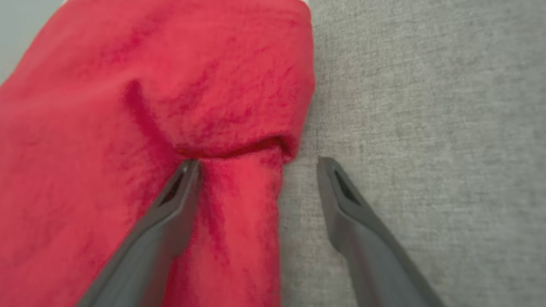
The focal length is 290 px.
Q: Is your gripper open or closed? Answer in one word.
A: Open
Q: Give the 3D distance separating the spot at <400, 30> and the red garment located at <104, 138>. No need to be exact.
A: 12 cm
Q: nearer the camera? the spot at <126, 248> or the spot at <86, 31>
A: Going with the spot at <126, 248>.
Q: Distance from camera: which is greater, the spot at <144, 238> or the spot at <400, 30>?
A: My answer is the spot at <400, 30>.
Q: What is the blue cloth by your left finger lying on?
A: The cloth is red, not blue; it's on grey fabric.
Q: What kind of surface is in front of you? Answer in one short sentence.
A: It is a grey woven fabric surface.
